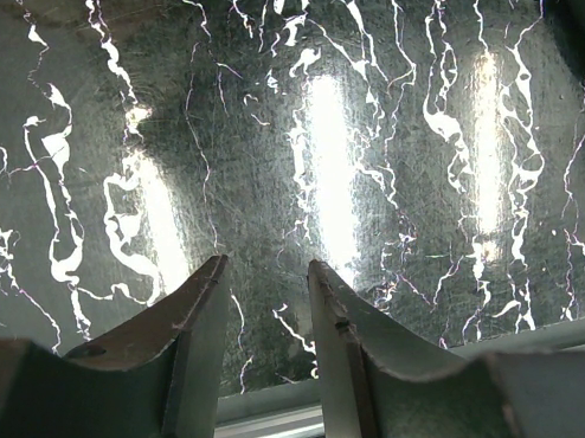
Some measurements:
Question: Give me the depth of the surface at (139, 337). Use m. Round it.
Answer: 0.08

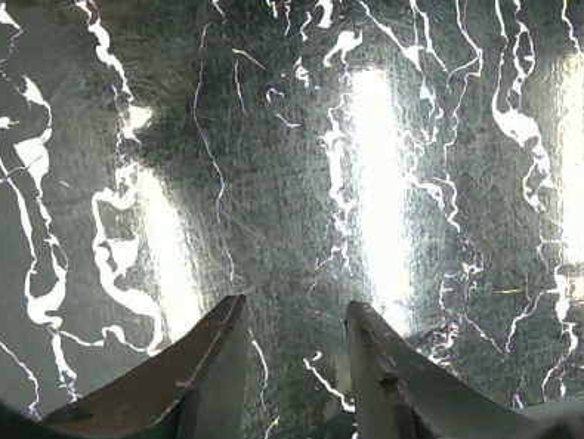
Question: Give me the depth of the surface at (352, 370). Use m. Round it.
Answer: 0.16

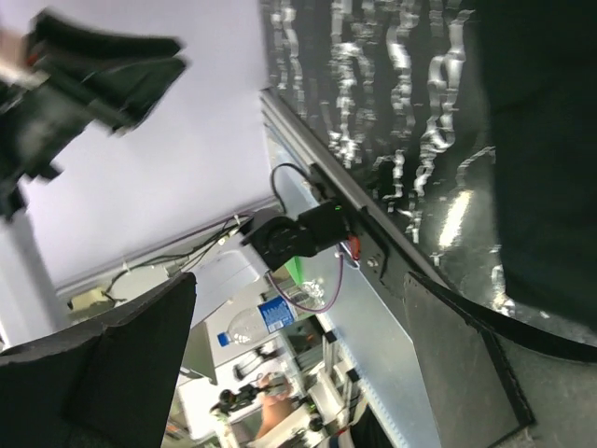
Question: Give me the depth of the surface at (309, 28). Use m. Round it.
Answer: 0.43

